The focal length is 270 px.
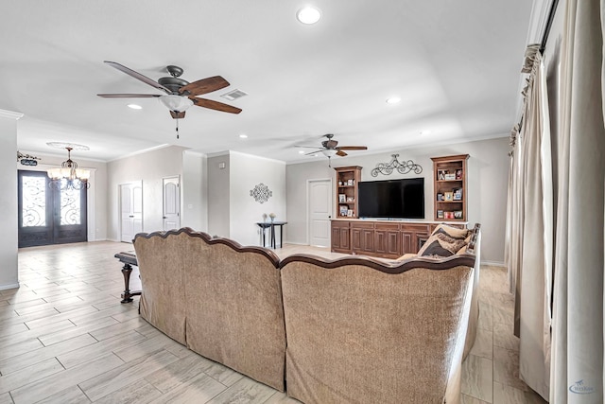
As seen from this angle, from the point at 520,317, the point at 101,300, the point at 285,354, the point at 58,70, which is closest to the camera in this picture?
the point at 285,354

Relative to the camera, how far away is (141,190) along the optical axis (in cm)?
805

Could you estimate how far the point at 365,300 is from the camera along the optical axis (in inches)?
53.1

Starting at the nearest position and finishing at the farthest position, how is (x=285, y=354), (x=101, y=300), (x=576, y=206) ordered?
(x=576, y=206) < (x=285, y=354) < (x=101, y=300)

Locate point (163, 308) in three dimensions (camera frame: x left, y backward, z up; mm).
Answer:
(1302, -2500, -997)

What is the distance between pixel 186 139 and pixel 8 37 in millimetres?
3552

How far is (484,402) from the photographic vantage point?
1.70 metres

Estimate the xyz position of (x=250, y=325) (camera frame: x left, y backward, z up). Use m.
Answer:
(0.36, -1.82, -0.84)

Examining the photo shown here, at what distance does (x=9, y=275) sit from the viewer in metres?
3.97

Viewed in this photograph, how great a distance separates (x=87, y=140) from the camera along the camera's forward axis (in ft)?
20.4

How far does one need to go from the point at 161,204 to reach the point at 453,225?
7266 millimetres

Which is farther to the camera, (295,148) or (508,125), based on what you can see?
(295,148)

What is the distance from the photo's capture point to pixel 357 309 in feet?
4.52

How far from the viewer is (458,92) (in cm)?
330

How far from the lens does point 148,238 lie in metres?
2.50

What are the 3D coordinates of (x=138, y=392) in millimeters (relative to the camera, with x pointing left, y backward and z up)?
(1089, -1777, -1261)

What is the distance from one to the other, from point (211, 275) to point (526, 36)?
124 inches

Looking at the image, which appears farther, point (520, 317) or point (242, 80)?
point (242, 80)

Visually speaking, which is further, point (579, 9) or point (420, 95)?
point (420, 95)

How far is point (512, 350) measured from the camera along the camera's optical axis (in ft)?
7.57

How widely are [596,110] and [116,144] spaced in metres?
8.19

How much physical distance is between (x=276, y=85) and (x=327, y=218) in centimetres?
510

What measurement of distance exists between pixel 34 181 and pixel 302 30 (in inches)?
377
